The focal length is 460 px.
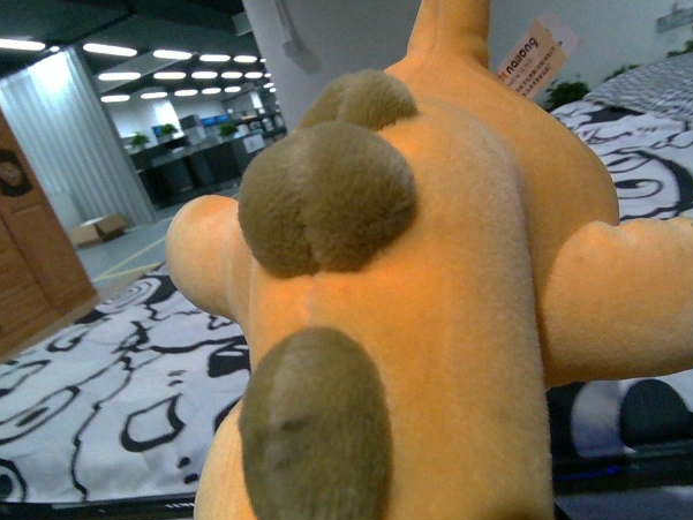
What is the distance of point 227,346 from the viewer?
21.46 inches

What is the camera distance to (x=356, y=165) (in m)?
0.07

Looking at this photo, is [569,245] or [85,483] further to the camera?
[85,483]

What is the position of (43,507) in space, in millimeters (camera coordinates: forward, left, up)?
(405, 270, -221)

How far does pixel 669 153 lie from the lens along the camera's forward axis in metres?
0.69

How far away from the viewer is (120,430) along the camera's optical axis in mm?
442

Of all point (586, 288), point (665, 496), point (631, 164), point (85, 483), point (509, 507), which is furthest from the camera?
point (631, 164)

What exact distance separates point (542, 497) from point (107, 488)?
431mm

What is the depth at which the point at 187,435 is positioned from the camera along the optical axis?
40.3 cm

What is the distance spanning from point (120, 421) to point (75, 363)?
22.3 cm

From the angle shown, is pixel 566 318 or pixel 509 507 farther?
pixel 566 318

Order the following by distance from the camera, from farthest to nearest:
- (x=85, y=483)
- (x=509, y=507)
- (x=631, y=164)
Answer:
1. (x=631, y=164)
2. (x=85, y=483)
3. (x=509, y=507)

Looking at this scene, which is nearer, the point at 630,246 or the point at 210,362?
the point at 630,246

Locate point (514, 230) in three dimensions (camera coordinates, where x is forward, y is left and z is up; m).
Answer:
(0.086, -0.032, 0.006)

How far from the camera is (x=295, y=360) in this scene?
63mm

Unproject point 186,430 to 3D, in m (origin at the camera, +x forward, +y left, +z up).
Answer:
(0.408, 0.143, -0.153)

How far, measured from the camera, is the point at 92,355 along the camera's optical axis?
25.22 inches

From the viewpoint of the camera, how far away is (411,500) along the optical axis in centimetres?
6.0

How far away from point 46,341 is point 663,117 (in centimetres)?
119.1

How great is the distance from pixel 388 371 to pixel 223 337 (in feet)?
1.78

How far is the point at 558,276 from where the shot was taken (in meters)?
0.11

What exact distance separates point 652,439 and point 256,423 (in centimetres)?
30.0

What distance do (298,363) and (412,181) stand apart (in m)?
0.04
